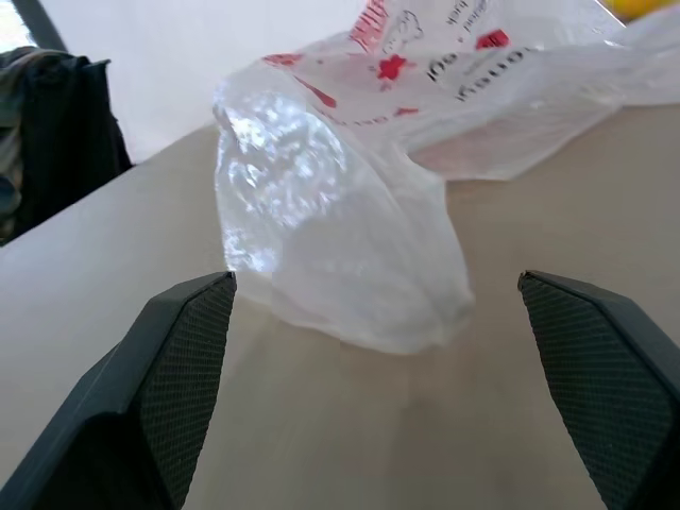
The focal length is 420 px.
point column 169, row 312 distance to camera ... 2.8 inches
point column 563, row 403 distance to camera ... 3.3 inches
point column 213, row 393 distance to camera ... 3.4 inches
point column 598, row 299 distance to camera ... 3.0 inches
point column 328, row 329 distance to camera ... 5.1 inches
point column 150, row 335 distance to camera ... 2.6 inches
